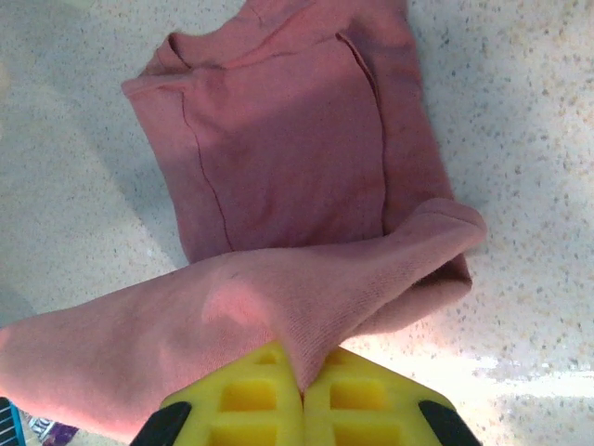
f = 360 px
Question: From the camera's point of view, which is nearer: the point at (77, 111) or the point at (449, 137)?
1) the point at (77, 111)
2) the point at (449, 137)
Answer: 2)

Question: depth check: the point at (147, 102) vs the point at (458, 357), which is farther
1) the point at (147, 102)
2) the point at (458, 357)
Answer: 1)

Question: Does the point at (274, 138) appear closer to the camera than the point at (429, 152) in this picture?
1) No
2) Yes
Answer: 1)

